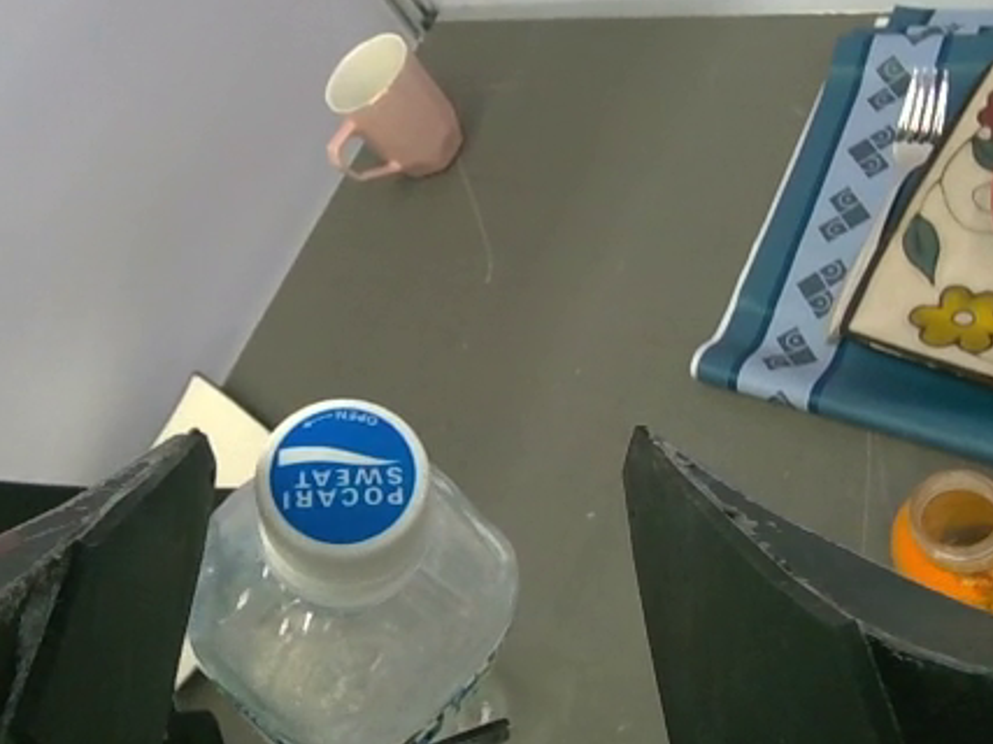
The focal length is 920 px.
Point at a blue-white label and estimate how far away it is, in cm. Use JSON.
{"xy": [345, 473], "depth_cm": 15.7}
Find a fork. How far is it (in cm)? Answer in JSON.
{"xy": [924, 105], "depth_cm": 58.4}
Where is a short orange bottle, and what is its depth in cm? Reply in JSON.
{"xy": [970, 540], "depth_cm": 38.5}
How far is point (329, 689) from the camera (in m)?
0.178
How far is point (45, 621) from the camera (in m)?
0.083
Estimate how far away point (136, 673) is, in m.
0.108
